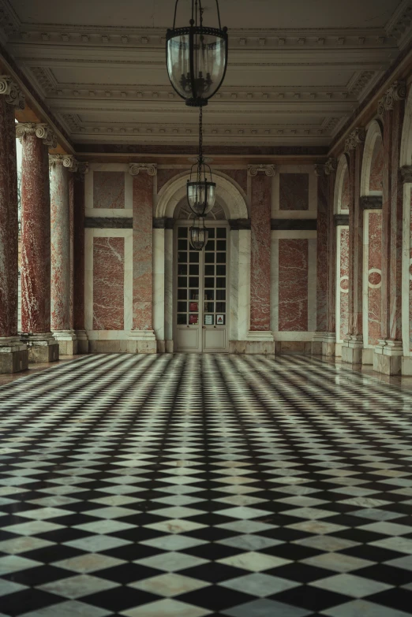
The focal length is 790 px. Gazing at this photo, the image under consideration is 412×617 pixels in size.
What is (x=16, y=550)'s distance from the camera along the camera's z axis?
12.8ft

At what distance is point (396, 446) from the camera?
7.28 metres

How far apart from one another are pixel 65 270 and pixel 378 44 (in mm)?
10520

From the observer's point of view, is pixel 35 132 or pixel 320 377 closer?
pixel 320 377

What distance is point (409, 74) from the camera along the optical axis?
14.5m

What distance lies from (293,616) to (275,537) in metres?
1.16

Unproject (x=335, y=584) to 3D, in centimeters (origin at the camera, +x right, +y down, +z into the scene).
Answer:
(56, 120, 342)

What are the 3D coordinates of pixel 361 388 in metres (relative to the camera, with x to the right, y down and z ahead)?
(2.53, 1.30, 12.77)

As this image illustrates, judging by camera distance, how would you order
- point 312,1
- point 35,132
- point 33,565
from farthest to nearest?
point 35,132
point 312,1
point 33,565

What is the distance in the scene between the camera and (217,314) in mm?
23703

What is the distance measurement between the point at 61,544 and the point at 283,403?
6791mm

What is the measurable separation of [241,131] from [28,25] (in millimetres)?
8563

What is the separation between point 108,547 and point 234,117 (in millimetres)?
17196

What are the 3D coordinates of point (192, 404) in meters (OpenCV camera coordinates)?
(-0.18, 1.28, 10.41)

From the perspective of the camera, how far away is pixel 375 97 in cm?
1662

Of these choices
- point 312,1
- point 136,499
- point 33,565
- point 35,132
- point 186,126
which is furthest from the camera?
point 186,126

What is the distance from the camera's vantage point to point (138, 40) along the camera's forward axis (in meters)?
14.5

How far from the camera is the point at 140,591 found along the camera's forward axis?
3.31m

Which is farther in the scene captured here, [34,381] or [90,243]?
[90,243]

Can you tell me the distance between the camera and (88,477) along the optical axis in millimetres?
5734

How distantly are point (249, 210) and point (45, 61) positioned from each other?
921 cm

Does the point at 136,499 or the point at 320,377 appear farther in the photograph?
the point at 320,377

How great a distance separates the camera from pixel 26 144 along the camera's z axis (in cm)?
1766
